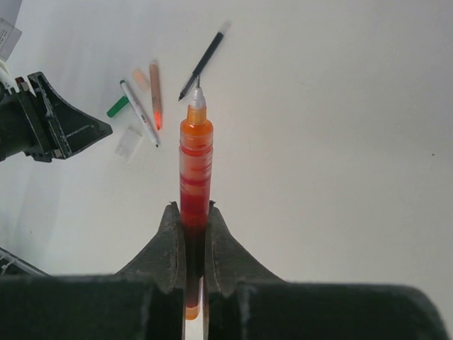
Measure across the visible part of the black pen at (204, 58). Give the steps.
Actual size: about 12.4 cm
Opposite edges: (178, 100), (228, 22)
Size in the image = sqrt((228 - 178)^2 + (100 - 22)^2) = 93 px
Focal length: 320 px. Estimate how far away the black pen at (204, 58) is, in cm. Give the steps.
Depth = focal length * actual size / size in the image = 320 * 12.4 / 93 = 42.7 cm
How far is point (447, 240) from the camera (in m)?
0.285
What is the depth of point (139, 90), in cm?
48.3
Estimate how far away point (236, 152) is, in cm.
39.4
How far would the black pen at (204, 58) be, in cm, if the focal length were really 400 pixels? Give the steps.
Depth = focal length * actual size / size in the image = 400 * 12.4 / 93 = 53.3 cm
